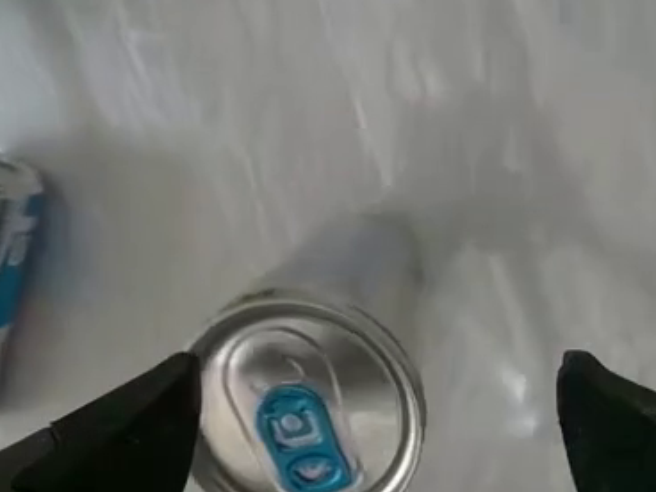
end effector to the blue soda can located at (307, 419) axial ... 0.013 m
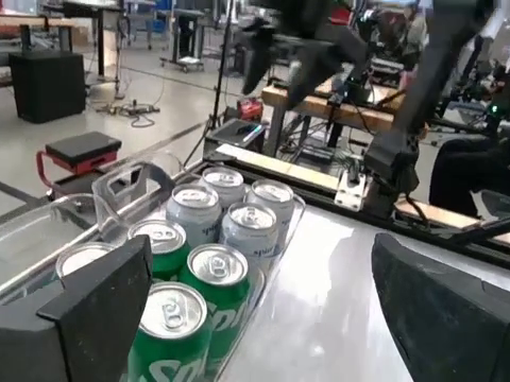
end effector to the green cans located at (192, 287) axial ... 0.147 m
